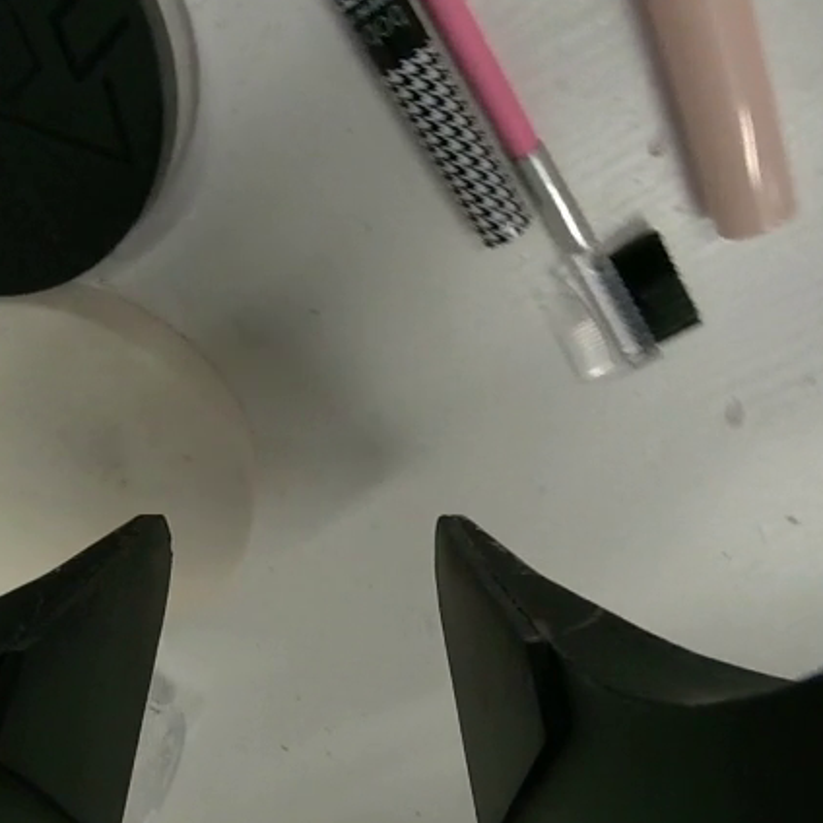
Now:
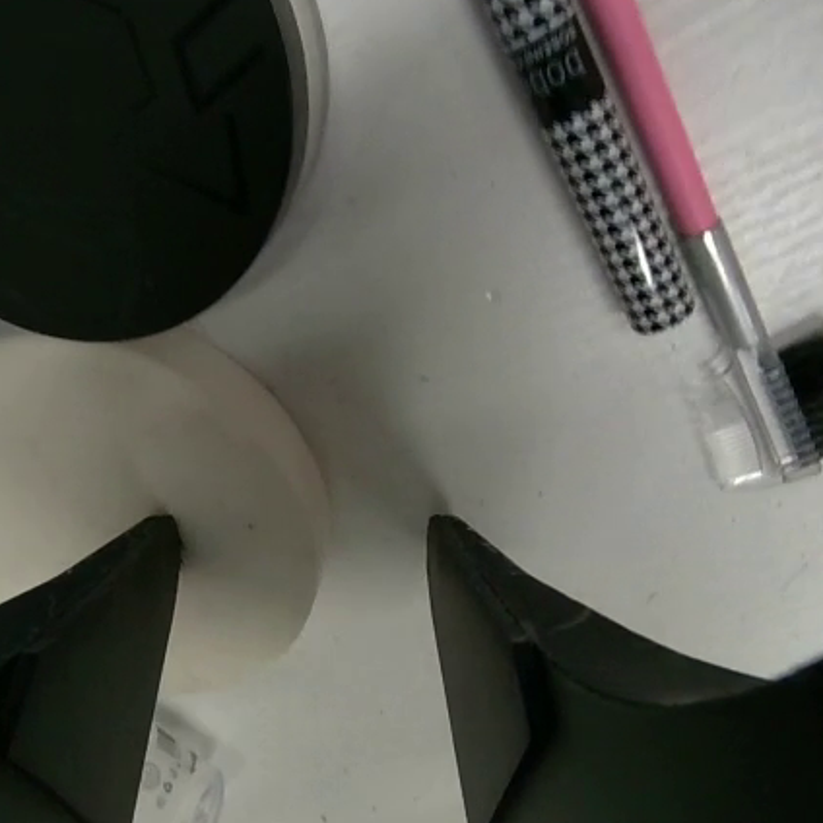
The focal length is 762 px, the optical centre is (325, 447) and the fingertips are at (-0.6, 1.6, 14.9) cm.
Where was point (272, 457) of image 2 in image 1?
[192, 394]
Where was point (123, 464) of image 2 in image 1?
[62, 421]
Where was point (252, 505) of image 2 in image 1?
[179, 442]
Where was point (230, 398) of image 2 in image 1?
[148, 345]
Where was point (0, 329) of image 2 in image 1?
out of view
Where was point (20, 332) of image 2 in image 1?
out of view
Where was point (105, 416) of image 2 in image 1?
[36, 373]
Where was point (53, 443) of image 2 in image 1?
out of view
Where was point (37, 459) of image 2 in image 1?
out of view
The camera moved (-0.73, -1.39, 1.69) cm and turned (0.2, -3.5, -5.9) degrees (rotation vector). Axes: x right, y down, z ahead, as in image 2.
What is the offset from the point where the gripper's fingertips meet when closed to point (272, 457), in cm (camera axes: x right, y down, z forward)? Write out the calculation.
Same point in image 1: (192, 394)
Lens distortion: small
Without the rotation = (192, 394) rotated by (-0.2, 3.5, 5.9) degrees = (245, 386)
Disparity in y = 386 - 457 = -71 px
Pixels from centre = 386 - 447 = -61 px
Depth = (focal length · move down - pixels from centre · move ahead) / disparity = (762 · (-1.39) - (-61) · 1.69) / (-71) = (-1059.18 - (-103.09)) / (-71) = -956.09 / (-71) = 13.5 cm
Right of the camera = (x - centre x) · depth / focal length = (272 - 325) · 13.5 / 762 = -0.9 cm
Down from the camera = (y - centre y) · depth / focal length = (457 - 447) · 13.5 / 762 = 0.2 cm
Offset = (right, down, depth) - fingertips = (-0.9, 0.2, 13.5) - (-0.6, 1.6, 14.9) = (-0.3, -1.4, -1.4) cm
Is that point where the fingertips would close? no
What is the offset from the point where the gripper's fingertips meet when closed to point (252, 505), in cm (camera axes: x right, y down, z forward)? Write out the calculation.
Same point in image 1: (179, 442)
Lens distortion: small
Without the rotation = (179, 442) rotated by (-0.2, 3.5, 5.9) degrees = (228, 432)
Disparity in y = 432 - 505 = -73 px
Pixels from centre = 432 - 447 = -15 px
Depth = (focal length · move down - pixels from centre · move ahead) / disparity = (762 · (-1.39) - (-15) · 1.69) / (-73) = (-1059.18 - (-25.35)) / (-73) = -1033.83 / (-73) = 14.2 cm
Right of the camera = (x - centre x) · depth / focal length = (252 - 325) · 14.2 / 762 = -1.4 cm
Down from the camera = (y - centre y) · depth / focal length = (505 - 447) · 14.2 / 762 = 1.1 cm
Offset = (right, down, depth) - fingertips = (-1.4, 1.1, 14.2) - (-0.6, 1.6, 14.9) = (-0.8, -0.5, -0.7) cm
Is that point where the fingertips would close? maybe
